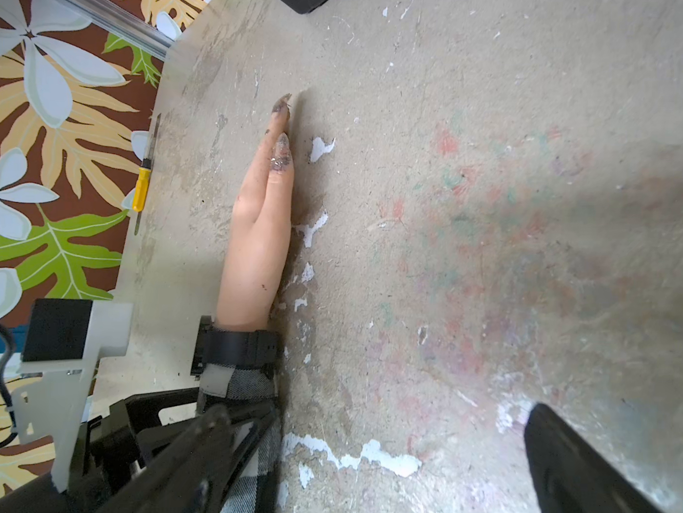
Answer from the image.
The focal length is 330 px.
Should the TCP slide left or right to align with the black strap? Tell me briefly.
=> Going by the photo, left.
Estimate the camera's range to the black strap. Answer in a sentence.
=> Its depth is about 228 millimetres.
